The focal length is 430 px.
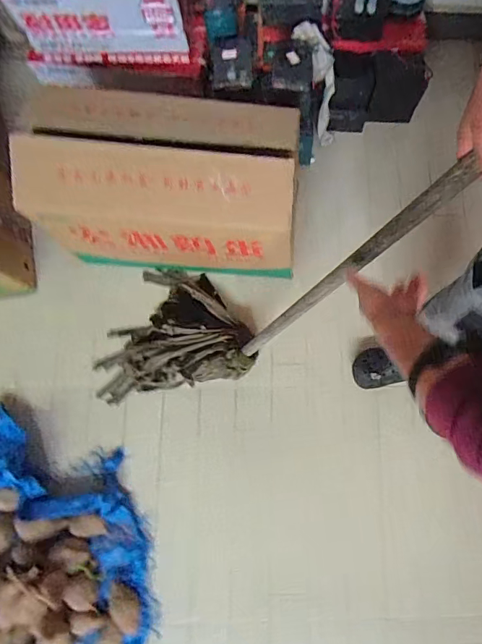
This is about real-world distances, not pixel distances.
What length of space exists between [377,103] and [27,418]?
1.330m

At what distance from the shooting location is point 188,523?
1.147 meters

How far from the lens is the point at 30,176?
97.7 cm

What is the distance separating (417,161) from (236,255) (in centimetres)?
81.6

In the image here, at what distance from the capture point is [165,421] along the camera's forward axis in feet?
3.941

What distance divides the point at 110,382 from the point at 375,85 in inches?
44.15

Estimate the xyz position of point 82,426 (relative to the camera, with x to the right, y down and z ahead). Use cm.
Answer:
(-40.4, 28.1, 121.9)

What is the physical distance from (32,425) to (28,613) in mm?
436

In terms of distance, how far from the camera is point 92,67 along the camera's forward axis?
1233 millimetres

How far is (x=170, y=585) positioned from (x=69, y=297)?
794mm

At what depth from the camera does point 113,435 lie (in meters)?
1.194

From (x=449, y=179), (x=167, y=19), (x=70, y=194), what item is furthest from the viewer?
(x=167, y=19)

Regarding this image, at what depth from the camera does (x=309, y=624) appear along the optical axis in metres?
1.058

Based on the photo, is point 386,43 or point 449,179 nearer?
point 449,179

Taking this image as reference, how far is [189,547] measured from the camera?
3.682 ft

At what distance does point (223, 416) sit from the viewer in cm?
121.4

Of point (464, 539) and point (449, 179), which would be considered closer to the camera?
point (449, 179)

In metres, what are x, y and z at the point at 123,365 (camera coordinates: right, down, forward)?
(-0.301, 0.123, 1.231)

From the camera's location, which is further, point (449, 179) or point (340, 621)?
point (340, 621)

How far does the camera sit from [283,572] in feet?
3.595

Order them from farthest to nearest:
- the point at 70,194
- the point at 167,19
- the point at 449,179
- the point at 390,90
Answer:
the point at 390,90
the point at 167,19
the point at 70,194
the point at 449,179

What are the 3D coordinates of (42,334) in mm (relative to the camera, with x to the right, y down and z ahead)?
(-520, 40, 1285)

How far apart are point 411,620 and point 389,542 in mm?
188
